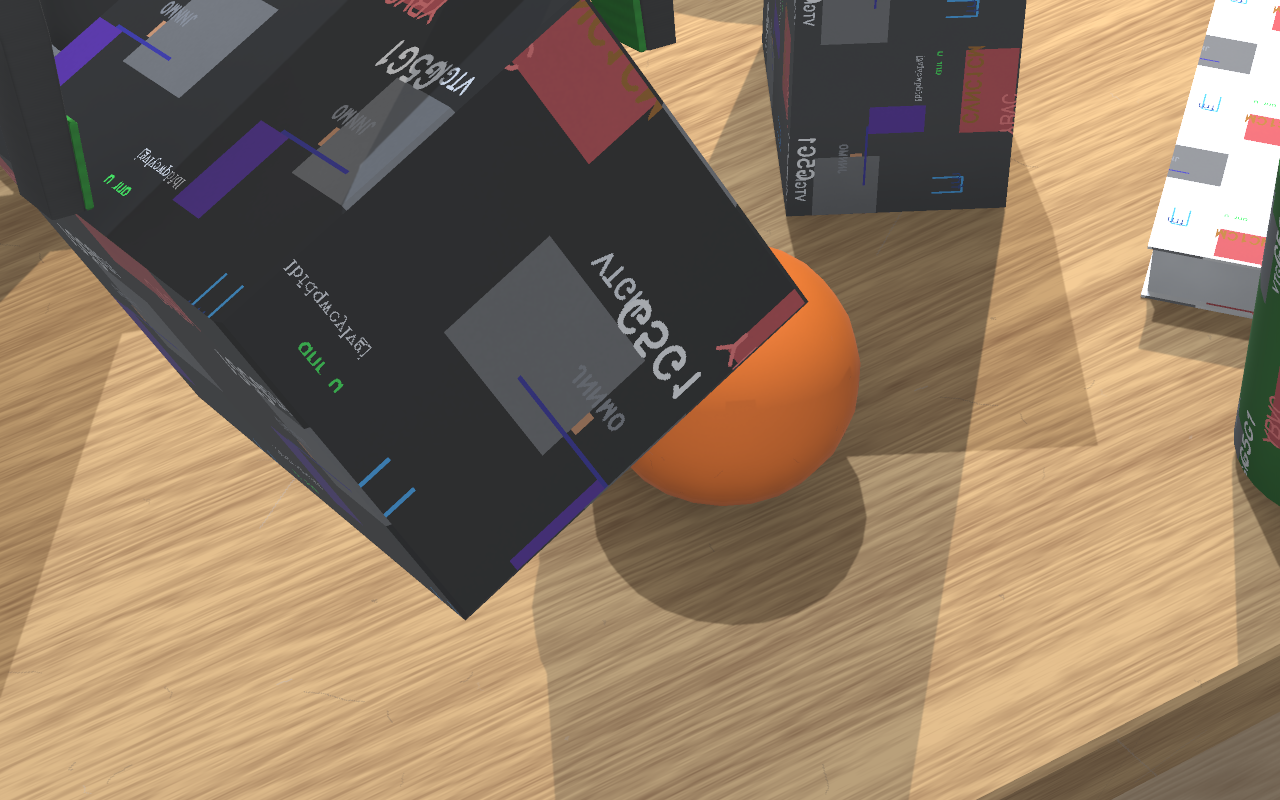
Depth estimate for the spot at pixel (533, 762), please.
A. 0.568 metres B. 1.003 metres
B
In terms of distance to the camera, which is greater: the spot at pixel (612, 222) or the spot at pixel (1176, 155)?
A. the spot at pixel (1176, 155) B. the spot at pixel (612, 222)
A
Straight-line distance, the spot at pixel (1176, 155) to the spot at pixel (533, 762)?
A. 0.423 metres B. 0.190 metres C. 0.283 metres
C
